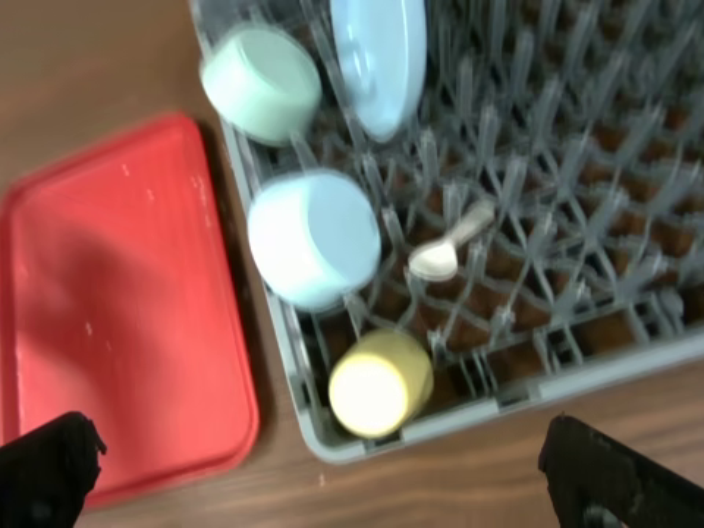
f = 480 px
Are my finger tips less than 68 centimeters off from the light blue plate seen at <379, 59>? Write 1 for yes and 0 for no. 1
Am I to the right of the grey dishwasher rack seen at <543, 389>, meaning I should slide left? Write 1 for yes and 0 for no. 0
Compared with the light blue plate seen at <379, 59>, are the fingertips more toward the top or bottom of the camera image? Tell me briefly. The fingertips are closer to the bottom edge than the light blue plate seen at <379, 59>.
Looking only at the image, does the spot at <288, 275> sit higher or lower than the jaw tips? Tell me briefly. In the image, the spot at <288, 275> appears higher than the jaw tips.
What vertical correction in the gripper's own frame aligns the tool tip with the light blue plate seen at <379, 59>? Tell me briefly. It's 60 millimeters up in the gripper's frame.
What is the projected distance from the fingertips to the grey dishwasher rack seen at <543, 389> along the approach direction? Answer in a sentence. The fingertips would draw even with the grey dishwasher rack seen at <543, 389> after a forward move of 193 millimeters.
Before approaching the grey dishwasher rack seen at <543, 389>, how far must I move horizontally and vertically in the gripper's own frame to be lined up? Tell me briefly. Shift 156 millimeters to the right and 146 millimeters down.
